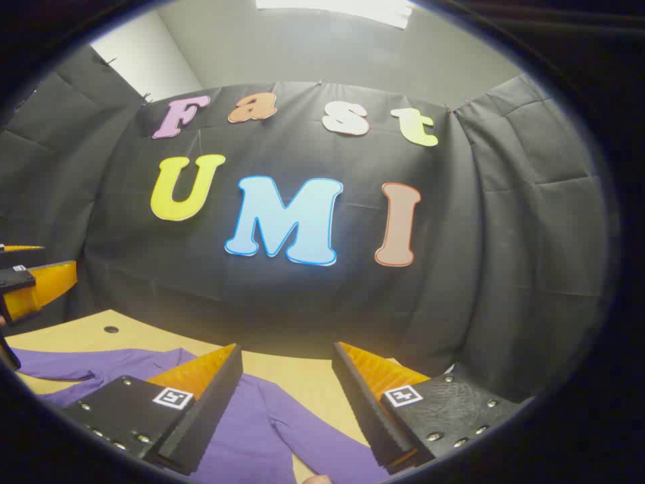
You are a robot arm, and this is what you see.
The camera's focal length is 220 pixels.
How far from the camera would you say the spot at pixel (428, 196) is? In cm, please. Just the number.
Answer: 70.0
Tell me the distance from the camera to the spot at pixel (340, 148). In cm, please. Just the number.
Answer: 70.9
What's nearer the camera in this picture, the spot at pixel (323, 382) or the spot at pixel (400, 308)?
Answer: spot at pixel (323, 382)
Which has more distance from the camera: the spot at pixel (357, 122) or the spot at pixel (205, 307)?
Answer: spot at pixel (357, 122)
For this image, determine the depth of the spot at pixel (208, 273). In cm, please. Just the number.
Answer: 62.0
